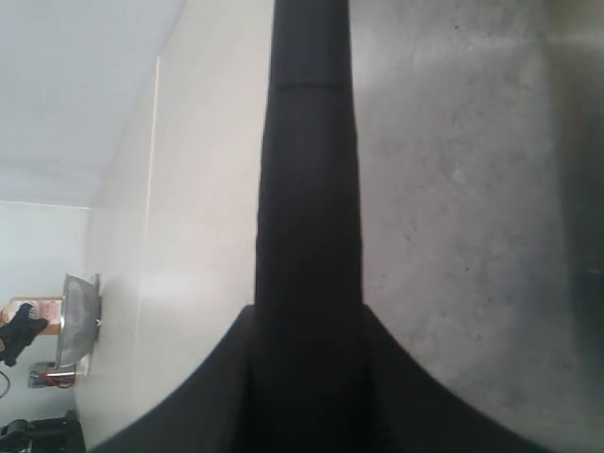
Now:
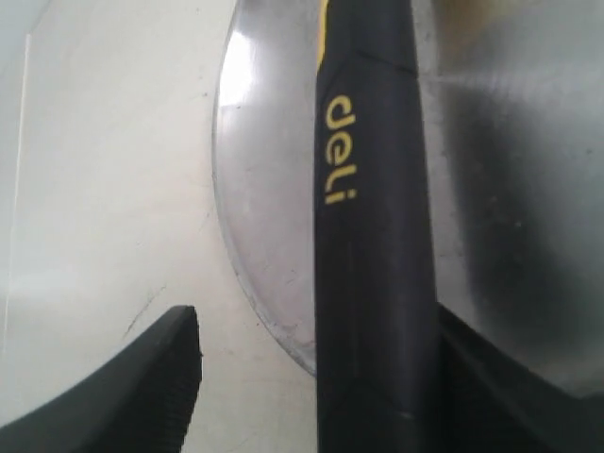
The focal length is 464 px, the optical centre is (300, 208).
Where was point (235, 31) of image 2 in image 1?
hidden
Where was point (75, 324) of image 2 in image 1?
[190, 322]
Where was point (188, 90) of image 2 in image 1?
hidden
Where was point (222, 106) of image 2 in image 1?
hidden
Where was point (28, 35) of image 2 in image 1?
[159, 57]
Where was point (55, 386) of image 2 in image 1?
[173, 380]
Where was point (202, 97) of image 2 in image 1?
hidden
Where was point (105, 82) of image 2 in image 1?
[216, 92]
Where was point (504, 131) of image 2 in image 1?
out of view
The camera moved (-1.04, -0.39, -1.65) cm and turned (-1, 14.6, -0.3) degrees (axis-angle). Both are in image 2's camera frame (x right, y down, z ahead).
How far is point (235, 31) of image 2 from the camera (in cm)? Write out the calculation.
Same point in image 1: hidden, so can't triangulate
Depth ≈ 20.8 cm
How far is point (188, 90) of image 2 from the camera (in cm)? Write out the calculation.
Same point in image 1: hidden, so can't triangulate
Depth ≈ 27.4 cm
